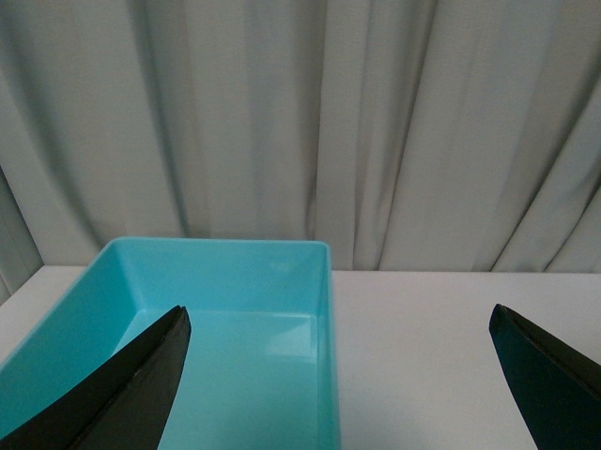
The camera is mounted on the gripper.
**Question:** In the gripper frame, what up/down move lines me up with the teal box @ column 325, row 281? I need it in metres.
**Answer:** 0.16 down

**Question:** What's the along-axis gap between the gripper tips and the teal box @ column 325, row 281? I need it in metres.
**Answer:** 0.22

